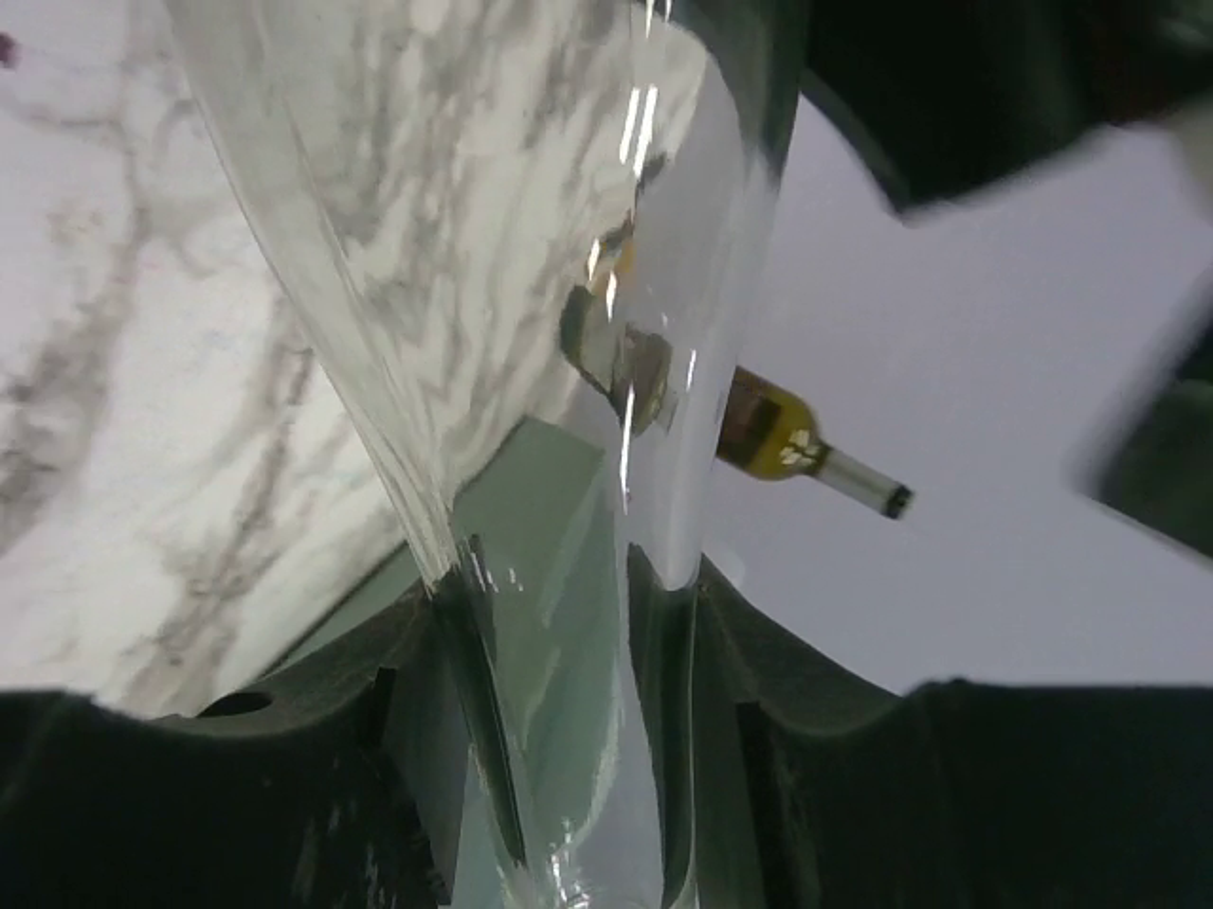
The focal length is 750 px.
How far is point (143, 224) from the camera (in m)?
0.247
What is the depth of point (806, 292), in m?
0.717
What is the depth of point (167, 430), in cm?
29.9
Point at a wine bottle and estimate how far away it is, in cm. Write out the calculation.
Location: (772, 440)
Edges: (724, 410), (907, 506)
Apparent span = √((907 - 724)² + (506 - 410)²) = 207 px
Actual span ≈ 15.5 cm
Depth = focal length × actual span / apparent span = 750 × 15.5 / 207 = 56.2 cm
